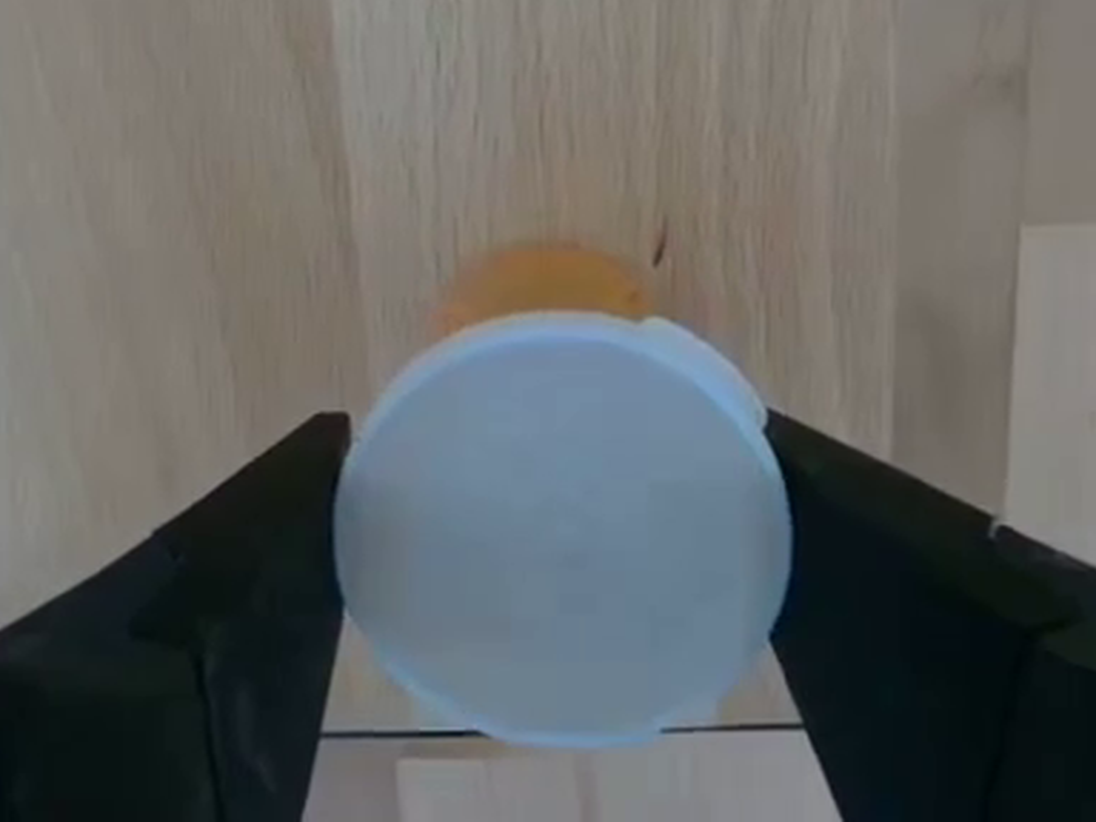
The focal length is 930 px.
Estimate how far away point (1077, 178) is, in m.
0.18
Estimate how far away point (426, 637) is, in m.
0.09
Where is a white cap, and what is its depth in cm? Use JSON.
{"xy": [563, 518], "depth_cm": 8.9}
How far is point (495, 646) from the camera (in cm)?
9.2
